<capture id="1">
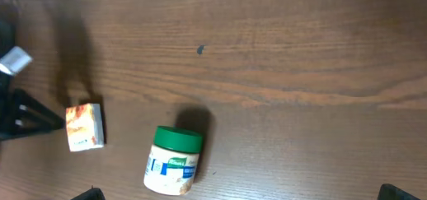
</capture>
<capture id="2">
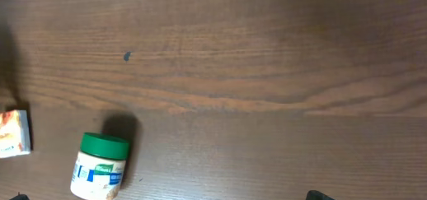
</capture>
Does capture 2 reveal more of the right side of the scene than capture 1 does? Yes
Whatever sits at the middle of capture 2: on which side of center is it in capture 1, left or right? Right
